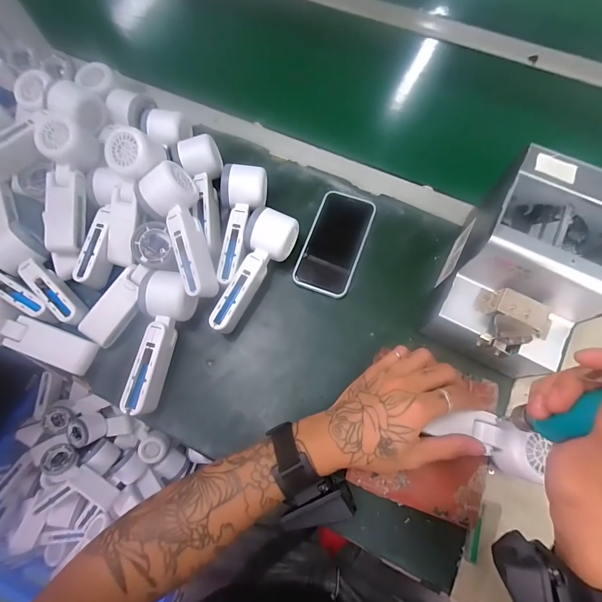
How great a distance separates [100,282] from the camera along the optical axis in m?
0.435

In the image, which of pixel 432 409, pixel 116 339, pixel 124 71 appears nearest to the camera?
pixel 432 409

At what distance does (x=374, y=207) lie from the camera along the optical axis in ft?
1.495

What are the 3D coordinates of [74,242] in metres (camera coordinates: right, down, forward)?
(-0.277, -0.071, 0.413)

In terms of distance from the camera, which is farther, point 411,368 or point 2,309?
point 2,309

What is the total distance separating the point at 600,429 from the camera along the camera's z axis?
18.4 centimetres

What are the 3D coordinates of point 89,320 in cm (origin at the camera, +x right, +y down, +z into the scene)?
(-24.9, 2.3, 39.9)

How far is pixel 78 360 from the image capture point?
39.7 cm

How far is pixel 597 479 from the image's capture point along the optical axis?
196mm

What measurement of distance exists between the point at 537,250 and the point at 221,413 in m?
0.358

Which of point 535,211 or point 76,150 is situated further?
point 76,150

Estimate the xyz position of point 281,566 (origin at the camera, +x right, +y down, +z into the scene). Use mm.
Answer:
(-27, 365, 466)

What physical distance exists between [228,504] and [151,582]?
8.5cm

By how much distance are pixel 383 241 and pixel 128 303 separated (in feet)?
1.087

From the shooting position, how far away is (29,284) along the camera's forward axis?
1.294 ft

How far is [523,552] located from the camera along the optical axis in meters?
0.244

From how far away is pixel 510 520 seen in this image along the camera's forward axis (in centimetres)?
34.9

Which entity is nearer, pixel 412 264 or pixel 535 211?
pixel 535 211

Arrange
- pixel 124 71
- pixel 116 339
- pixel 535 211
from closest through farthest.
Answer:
1. pixel 535 211
2. pixel 116 339
3. pixel 124 71

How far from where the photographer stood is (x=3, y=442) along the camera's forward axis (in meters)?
0.652

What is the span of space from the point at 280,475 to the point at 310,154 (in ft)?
1.374

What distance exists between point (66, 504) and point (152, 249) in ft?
1.852

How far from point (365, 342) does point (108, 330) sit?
0.308m
